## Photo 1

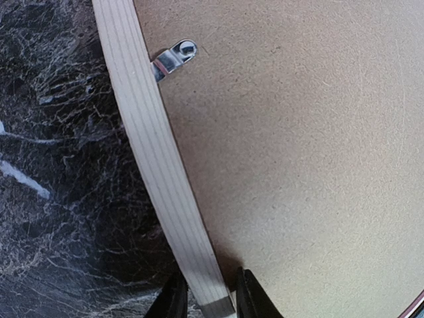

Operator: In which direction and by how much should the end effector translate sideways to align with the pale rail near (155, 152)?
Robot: 2.1 centimeters left.
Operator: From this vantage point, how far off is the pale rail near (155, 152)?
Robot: Approx. 8.2 centimeters.
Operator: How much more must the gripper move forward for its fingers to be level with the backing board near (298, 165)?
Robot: Approx. 2.7 centimeters.
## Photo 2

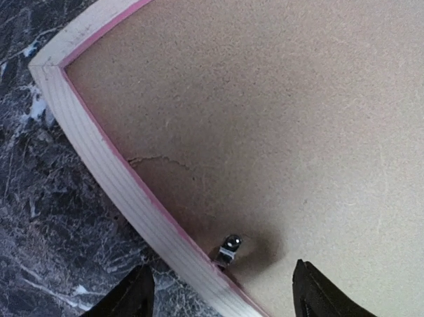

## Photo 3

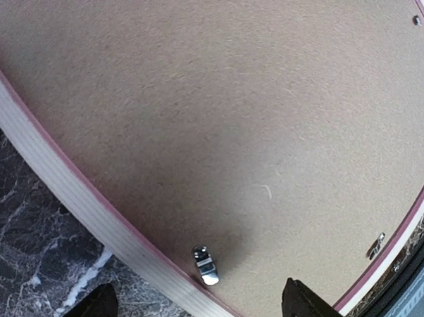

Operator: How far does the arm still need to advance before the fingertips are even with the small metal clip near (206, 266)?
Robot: Approx. 2.4 centimeters.
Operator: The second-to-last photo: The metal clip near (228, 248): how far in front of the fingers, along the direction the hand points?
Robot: Approx. 1.8 centimeters.
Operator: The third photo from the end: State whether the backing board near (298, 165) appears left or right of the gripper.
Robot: Right.
